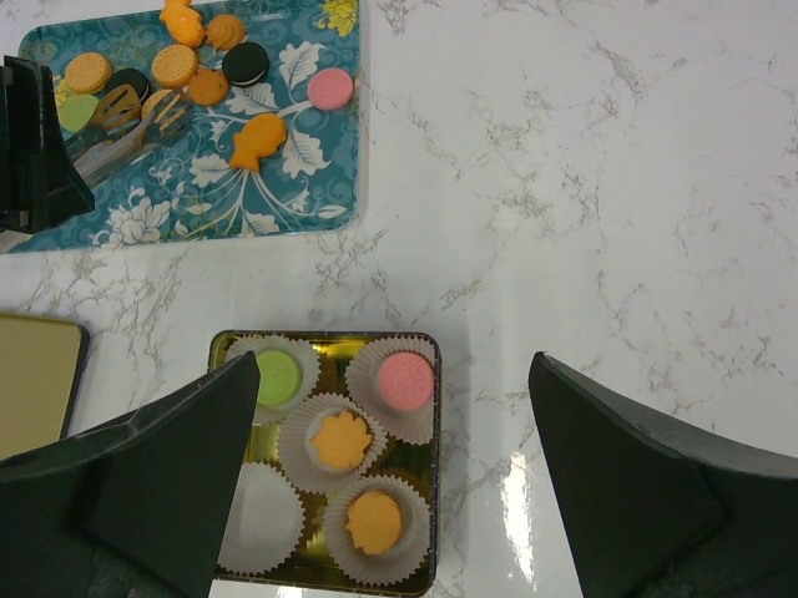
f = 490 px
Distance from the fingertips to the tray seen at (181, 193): three hundred eighty-nine millimetres.
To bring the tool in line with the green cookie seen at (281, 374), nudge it left.
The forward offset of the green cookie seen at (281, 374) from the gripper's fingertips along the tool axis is one hundred twenty-seven millimetres.
